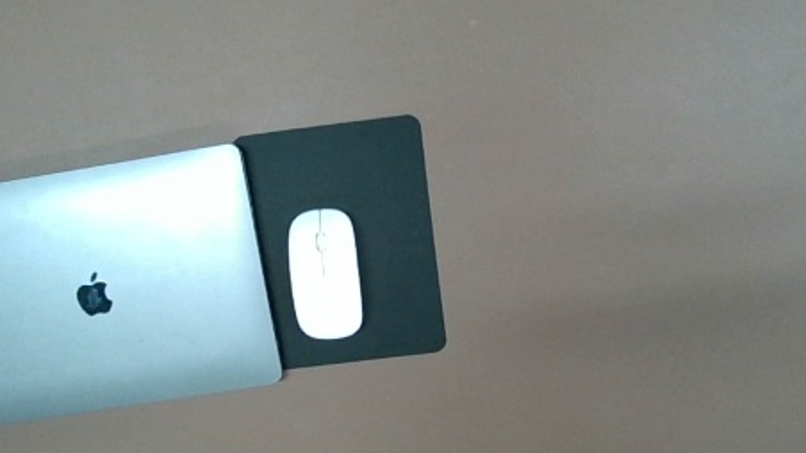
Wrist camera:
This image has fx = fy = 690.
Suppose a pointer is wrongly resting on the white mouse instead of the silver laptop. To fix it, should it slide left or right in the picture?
left
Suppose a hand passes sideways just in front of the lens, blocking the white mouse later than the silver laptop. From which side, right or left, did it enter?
left
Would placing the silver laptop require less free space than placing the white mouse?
no
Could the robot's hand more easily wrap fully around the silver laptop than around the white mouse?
no
